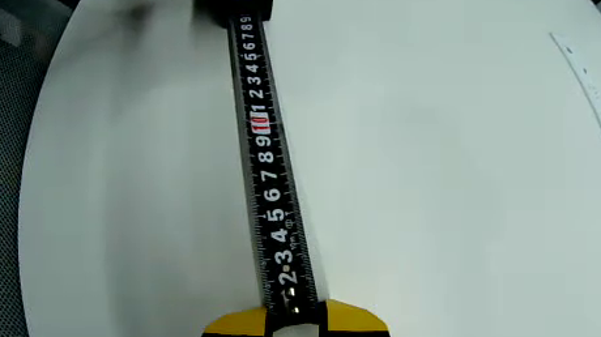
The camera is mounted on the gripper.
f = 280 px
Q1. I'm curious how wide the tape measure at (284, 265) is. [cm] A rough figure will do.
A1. 2 cm

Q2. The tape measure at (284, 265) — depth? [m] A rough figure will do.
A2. 0.11 m

